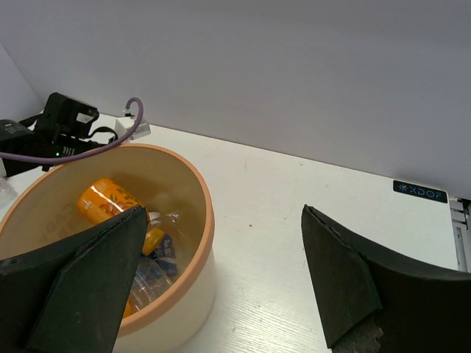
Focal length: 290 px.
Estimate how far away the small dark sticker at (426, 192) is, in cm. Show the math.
Physical span: about 11.1 cm
Endpoints: (393, 185), (446, 197)
Span in the image = sqrt((446 - 393)^2 + (197 - 185)^2) = 54 px
Depth = focal length * physical span / span in the image = 290 * 11.1 / 54 = 59.6 cm
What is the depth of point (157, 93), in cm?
70.3
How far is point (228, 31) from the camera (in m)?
0.530
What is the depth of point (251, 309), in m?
0.490
